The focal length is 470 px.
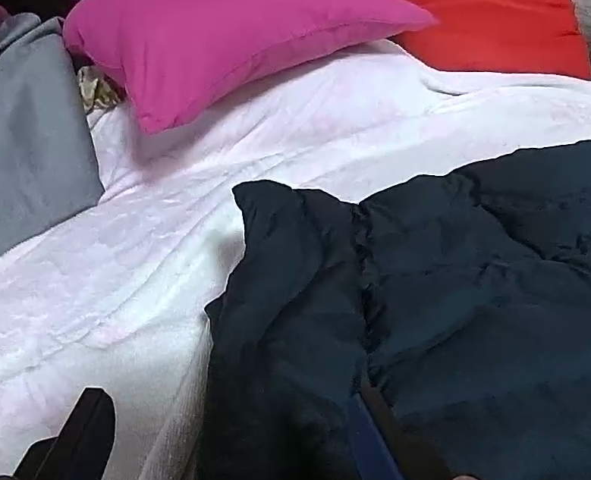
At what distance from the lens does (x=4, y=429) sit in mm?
232

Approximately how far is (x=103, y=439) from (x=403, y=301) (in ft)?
0.507

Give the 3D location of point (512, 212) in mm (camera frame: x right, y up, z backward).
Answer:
(130, 18, -257)

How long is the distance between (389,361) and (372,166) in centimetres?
28.3

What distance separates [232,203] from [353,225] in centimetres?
15.4

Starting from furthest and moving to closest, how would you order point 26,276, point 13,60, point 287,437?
point 13,60
point 26,276
point 287,437

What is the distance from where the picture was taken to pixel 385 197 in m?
0.289

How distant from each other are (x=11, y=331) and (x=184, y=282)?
14.6 cm

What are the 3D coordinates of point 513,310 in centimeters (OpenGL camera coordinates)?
(10.2, -3.0, -19.9)

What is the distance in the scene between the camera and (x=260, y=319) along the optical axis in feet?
0.690

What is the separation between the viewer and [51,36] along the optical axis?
51.3 centimetres

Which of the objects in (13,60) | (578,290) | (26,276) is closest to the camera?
(578,290)

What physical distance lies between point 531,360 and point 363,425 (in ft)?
0.386

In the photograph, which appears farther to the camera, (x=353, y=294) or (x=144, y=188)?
(x=144, y=188)

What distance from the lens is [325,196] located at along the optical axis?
0.923 ft

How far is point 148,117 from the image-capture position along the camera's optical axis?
0.391m

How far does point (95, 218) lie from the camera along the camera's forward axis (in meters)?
0.430

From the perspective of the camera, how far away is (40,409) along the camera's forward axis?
24.4cm

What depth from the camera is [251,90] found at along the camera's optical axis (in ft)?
1.673

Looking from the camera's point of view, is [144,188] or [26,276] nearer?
[26,276]

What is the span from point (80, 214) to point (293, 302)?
12.86 inches

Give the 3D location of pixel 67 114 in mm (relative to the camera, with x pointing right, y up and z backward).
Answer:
(-253, 148, -473)

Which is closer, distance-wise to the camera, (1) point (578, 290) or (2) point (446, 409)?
(2) point (446, 409)
